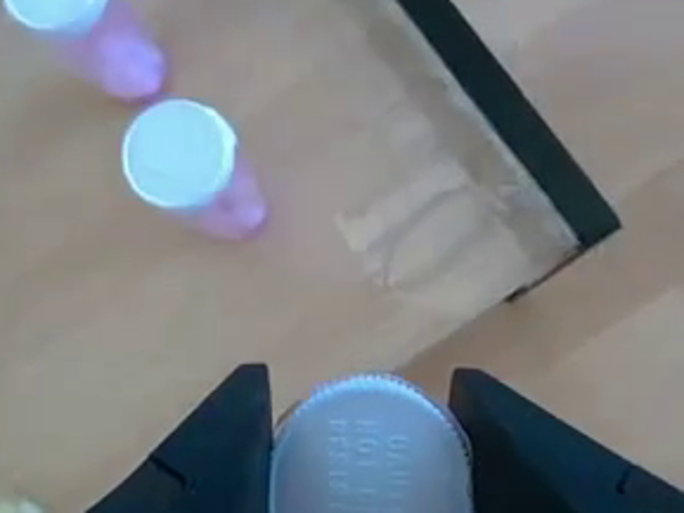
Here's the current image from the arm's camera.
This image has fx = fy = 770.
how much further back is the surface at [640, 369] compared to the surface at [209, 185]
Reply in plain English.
The front-to-back separation from the surface at [209, 185] back to the surface at [640, 369] is 7.2 inches.
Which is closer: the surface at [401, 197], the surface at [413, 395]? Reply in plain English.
Measured from the camera, the closer of the surface at [401, 197] and the surface at [413, 395] is the surface at [413, 395].
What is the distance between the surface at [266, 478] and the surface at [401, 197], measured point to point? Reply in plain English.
The distance from the surface at [266, 478] to the surface at [401, 197] is 6.1 inches.
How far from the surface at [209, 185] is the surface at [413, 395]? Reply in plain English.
The surface at [209, 185] lies at a distance from the surface at [413, 395] of about 4.0 inches.
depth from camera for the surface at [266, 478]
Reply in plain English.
Seen from the camera, the surface at [266, 478] lies at a depth of 3.6 inches.
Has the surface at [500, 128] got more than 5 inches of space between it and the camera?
Yes
